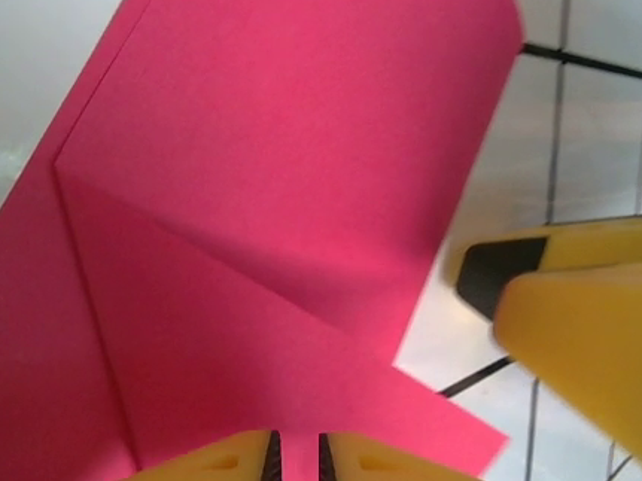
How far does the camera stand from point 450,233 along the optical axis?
0.533 feet

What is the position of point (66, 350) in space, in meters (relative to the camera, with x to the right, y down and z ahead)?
(-0.038, 0.017, 0.086)

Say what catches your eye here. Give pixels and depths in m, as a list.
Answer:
- paper (280,149): 0.113 m

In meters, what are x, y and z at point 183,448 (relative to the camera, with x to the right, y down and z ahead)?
(-0.025, 0.037, 0.104)

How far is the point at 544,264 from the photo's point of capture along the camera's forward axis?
0.157 metres

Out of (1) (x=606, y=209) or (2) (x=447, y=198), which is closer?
(2) (x=447, y=198)

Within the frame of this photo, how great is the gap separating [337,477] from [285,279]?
5.0cm

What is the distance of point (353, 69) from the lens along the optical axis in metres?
0.125

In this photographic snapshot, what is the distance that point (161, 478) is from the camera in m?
0.073

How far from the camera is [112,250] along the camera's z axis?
3.54 inches

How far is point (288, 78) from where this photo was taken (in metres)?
0.112

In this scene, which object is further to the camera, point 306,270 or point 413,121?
point 413,121

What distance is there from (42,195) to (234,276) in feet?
0.124

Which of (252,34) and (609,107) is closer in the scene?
(252,34)

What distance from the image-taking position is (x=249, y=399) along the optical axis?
4.48 inches

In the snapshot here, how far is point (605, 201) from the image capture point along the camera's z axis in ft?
0.815

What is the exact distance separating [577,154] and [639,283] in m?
0.130

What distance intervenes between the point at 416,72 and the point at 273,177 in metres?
0.051
